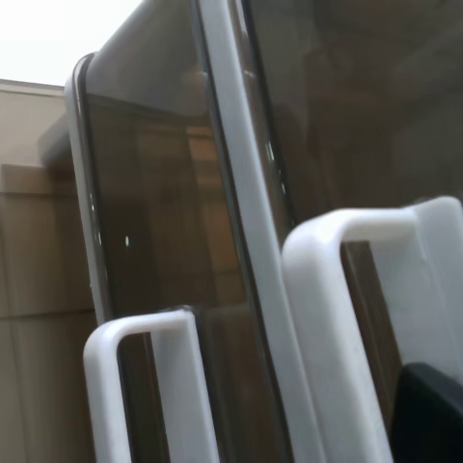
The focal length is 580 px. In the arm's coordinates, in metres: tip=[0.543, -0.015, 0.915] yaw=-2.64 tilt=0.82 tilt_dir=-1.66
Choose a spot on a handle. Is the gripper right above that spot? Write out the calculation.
Handle: at (189, 426)
Where the gripper would land: (76, 387)
Offset right in the image ≈ 0.039 m
Offset up in the image ≈ -0.011 m
Image right, in the arm's axes = (cos(yaw), sin(yaw)) = (cos(-2.64), sin(-2.64)) = (-0.877, -0.481)
Image up, in the arm's axes = (-sin(yaw), cos(yaw)) = (0.481, -0.877)
Move = offset right * image right + offset up * image up = 0.039 * (-0.877, -0.481) + (-0.011) * (0.481, -0.877) = (-0.039, -0.009) m
Target = tip + move = (0.543, -0.015) + (-0.039, -0.009) = (0.504, -0.024) m
Distance to move = sqrt((-0.039)^2 + (-0.009)^2) = 0.040 m
Lined up (within 0.02 m)? 0.040 >= 0.02, so no
